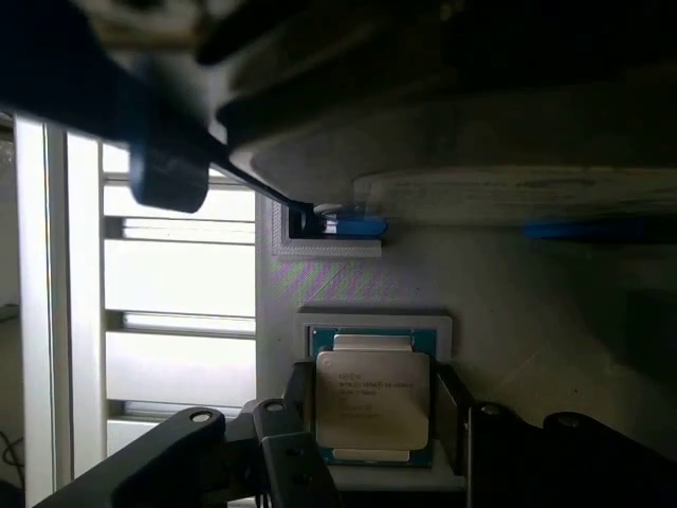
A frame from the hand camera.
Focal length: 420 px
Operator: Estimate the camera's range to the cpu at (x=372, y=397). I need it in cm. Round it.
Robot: 15
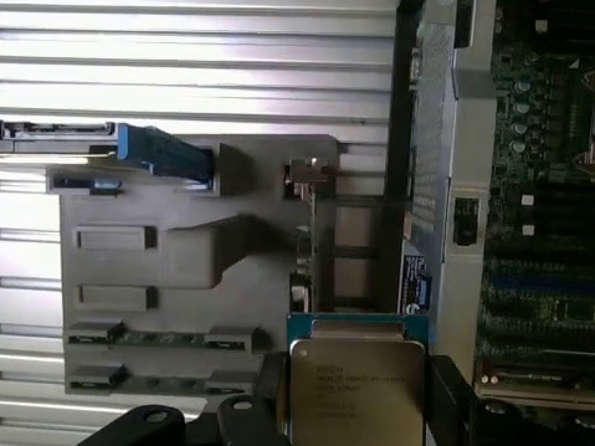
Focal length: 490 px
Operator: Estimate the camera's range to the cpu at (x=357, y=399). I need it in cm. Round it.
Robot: 14
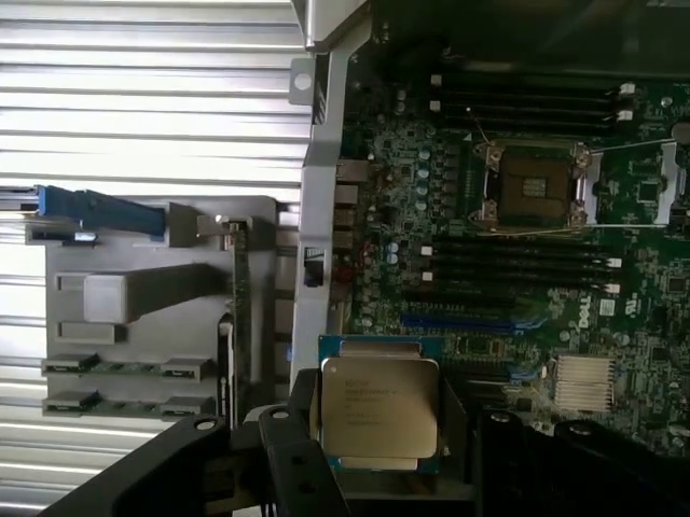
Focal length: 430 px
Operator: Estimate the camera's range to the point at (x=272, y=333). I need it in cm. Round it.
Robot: 38
